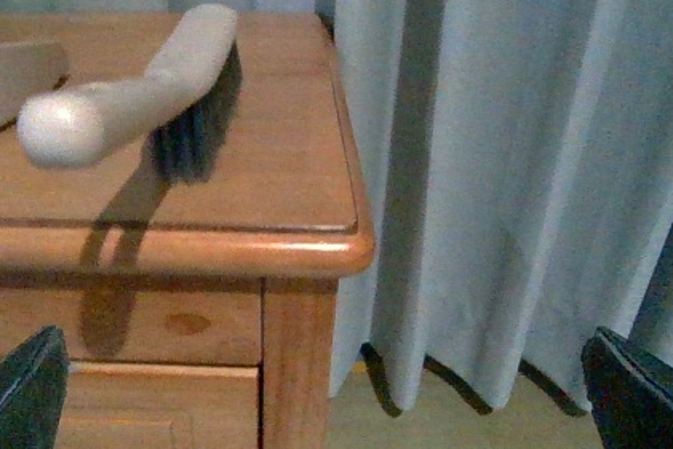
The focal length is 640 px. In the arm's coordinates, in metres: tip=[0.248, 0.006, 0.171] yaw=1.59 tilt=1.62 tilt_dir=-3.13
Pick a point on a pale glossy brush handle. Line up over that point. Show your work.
Pale glossy brush handle: at (74, 125)
Going straight down, the gripper lands: below the image
Offset right in the image ≈ -0.063 m
Offset up in the image ≈ 0.096 m
Image right, in the arm's axes = (cos(yaw), sin(yaw)) = (cos(1.59), sin(1.59)) = (-0.019, 1.000)
Image up, in the arm's axes = (-sin(yaw), cos(yaw)) = (-1.000, -0.019)
Move = offset right × image right + offset up × image up = -0.063 × (-0.019, 1.000) + 0.096 × (-1.000, -0.019) = (-0.095, -0.065) m
New position = tip + move = (0.248, 0.006) + (-0.095, -0.065) = (0.153, -0.059) m
Length of the move = √((-0.095)² + (-0.065)²) = 0.115 m
Lined up already (within 0.02 m)? 0.115 ≥ 0.02, so no
